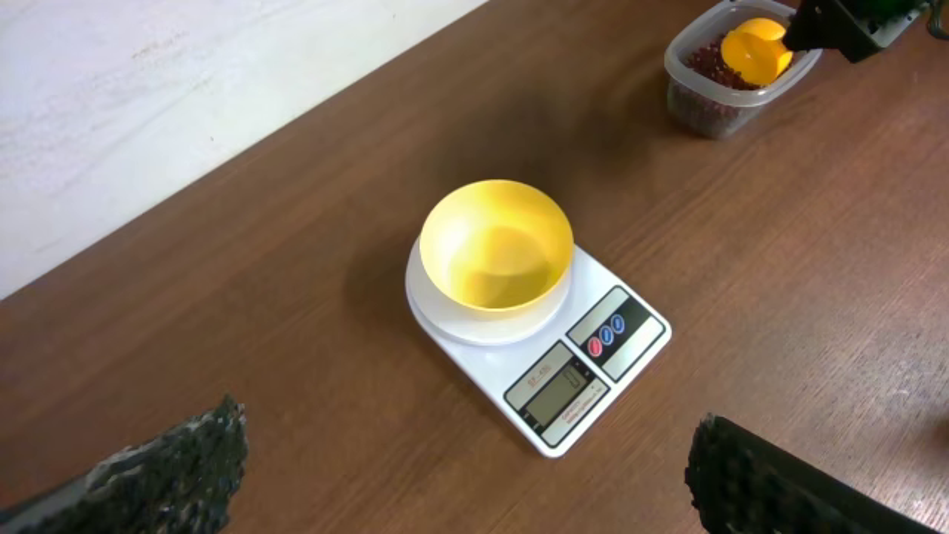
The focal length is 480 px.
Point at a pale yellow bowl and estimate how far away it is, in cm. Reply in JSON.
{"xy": [496, 242], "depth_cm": 42.5}
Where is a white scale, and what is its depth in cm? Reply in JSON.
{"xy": [552, 358], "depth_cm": 39.0}
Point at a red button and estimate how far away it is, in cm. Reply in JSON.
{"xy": [595, 346], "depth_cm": 39.5}
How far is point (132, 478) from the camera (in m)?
0.066
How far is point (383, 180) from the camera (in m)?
0.527
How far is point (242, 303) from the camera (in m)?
0.462
